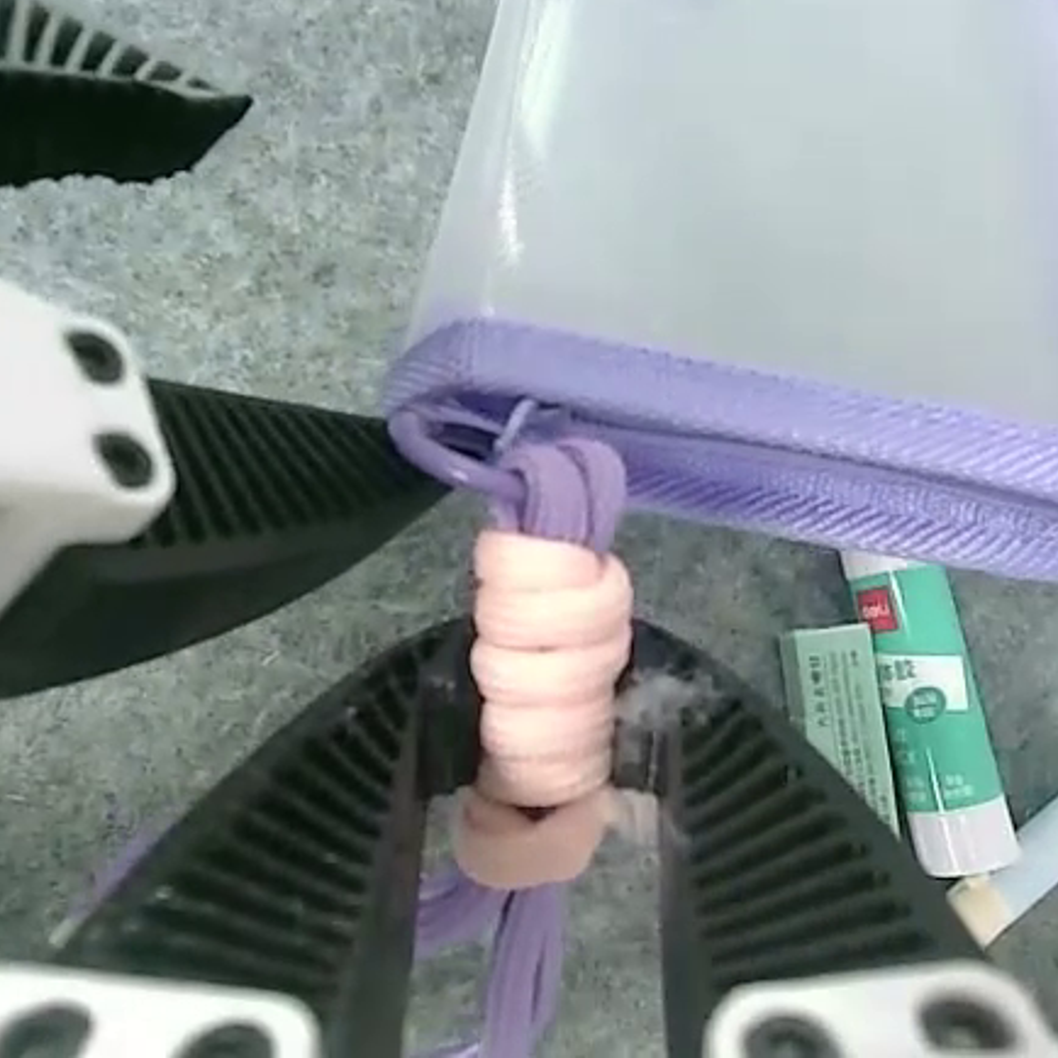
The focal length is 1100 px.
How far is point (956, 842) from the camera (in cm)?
21.3
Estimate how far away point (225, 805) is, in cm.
9.3
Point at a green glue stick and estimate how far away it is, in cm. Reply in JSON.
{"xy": [939, 734], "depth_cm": 21.8}
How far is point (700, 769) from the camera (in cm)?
10.5
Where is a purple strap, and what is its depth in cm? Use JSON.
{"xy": [576, 479], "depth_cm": 12.4}
